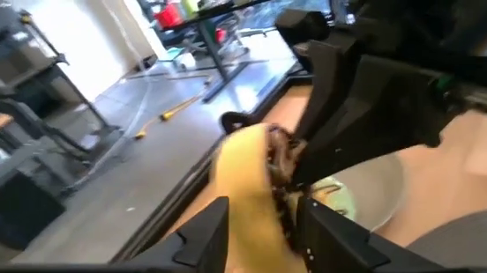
Question: The grey plate at (475, 241) relative to the end effector axis, up/down, as seen from the wrist camera?
Answer: 10.2 cm down

Question: Identify whether the grey plate at (475, 241) is left or right of the gripper in the image.
Answer: Right

Question: How far is the grey plate at (475, 241) beyond where the jaws currently end, along the gripper axis?
Answer: 12.2 cm

